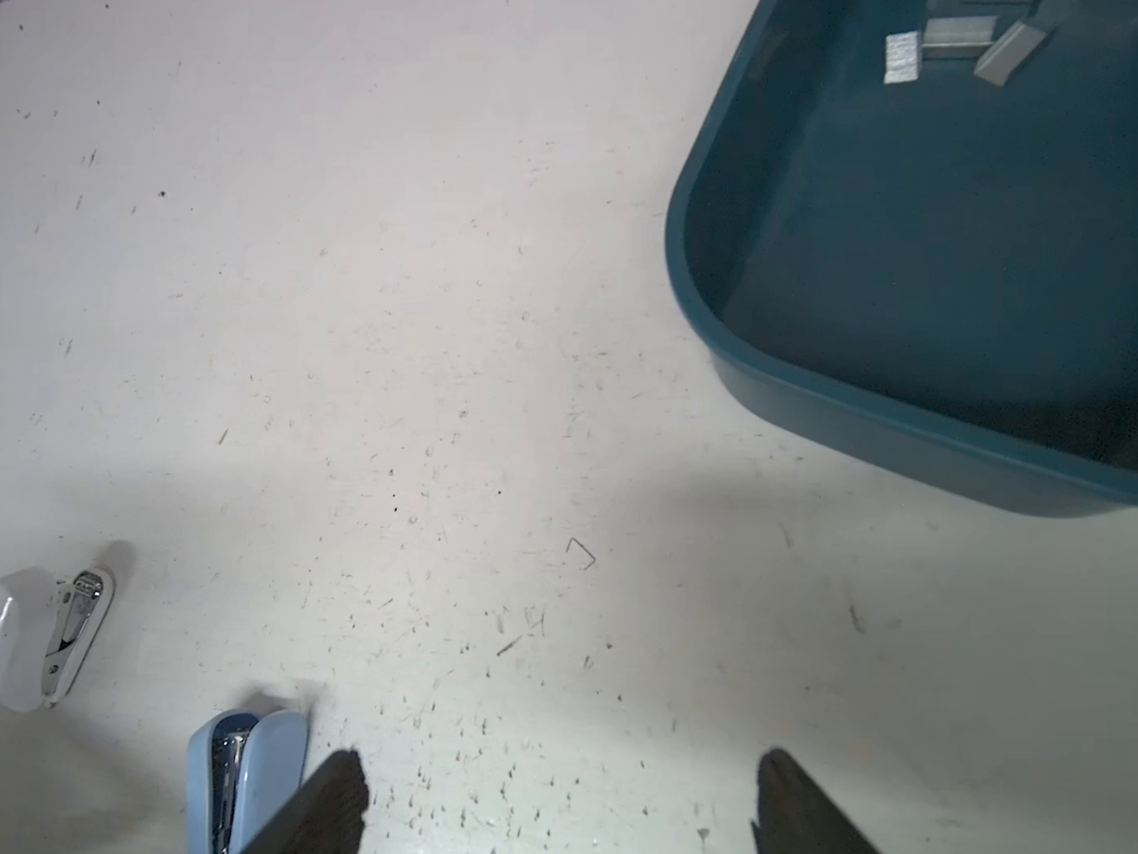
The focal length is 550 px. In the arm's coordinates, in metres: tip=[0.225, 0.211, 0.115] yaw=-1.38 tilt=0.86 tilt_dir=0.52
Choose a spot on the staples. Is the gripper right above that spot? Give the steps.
Staples: at (961, 42)
Where the gripper would land: (658, 722)
Offset right in the image ~ 0.135 m
Offset up in the image ~ 0.235 m
Image right, in the arm's axes = (cos(yaw), sin(yaw)) = (cos(-1.38), sin(-1.38)) = (0.190, -0.982)
Image up, in the arm's axes = (-sin(yaw), cos(yaw)) = (0.982, 0.190)
Move = offset right * image right + offset up * image up = 0.135 * (0.190, -0.982) + 0.235 * (0.982, 0.190) = (0.256, -0.088) m
New position = tip + move = (0.225, 0.211) + (0.256, -0.088) = (0.481, 0.123) m
Distance to move = sqrt(0.256**2 + (-0.088)**2) = 0.271 m
Lined up (within 0.02 m)? 0.271 >= 0.02, so no
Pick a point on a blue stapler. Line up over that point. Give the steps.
Blue stapler: at (239, 787)
Where the gripper would land: (658, 722)
Offset right in the image ~ -0.148 m
Offset up in the image ~ -0.021 m
Image right, in the arm's axes = (cos(yaw), sin(yaw)) = (cos(-1.38), sin(-1.38)) = (0.190, -0.982)
Image up, in the arm's axes = (-sin(yaw), cos(yaw)) = (0.982, 0.190)
Move = offset right * image right + offset up * image up = -0.148 * (0.190, -0.982) + (-0.021) * (0.982, 0.190) = (-0.049, 0.141) m
New position = tip + move = (0.225, 0.211) + (-0.049, 0.141) = (0.176, 0.352) m
Distance to move = sqrt((-0.049)**2 + 0.141**2) = 0.149 m
Already lined up (within 0.02 m)? 0.149 >= 0.02, so no
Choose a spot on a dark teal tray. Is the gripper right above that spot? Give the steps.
Dark teal tray: at (878, 405)
Where the gripper would land: (658, 722)
Offset right in the image ~ 0.069 m
Offset up in the image ~ 0.072 m
Image right, in the arm's axes = (cos(yaw), sin(yaw)) = (cos(-1.38), sin(-1.38)) = (0.190, -0.982)
Image up, in the arm's axes = (-sin(yaw), cos(yaw)) = (0.982, 0.190)
Move = offset right * image right + offset up * image up = 0.069 * (0.190, -0.982) + 0.072 * (0.982, 0.190) = (0.084, -0.054) m
New position = tip + move = (0.225, 0.211) + (0.084, -0.054) = (0.309, 0.157) m
Distance to move = sqrt(0.084**2 + (-0.054)**2) = 0.100 m
Lined up (within 0.02 m)? 0.100 >= 0.02, so no
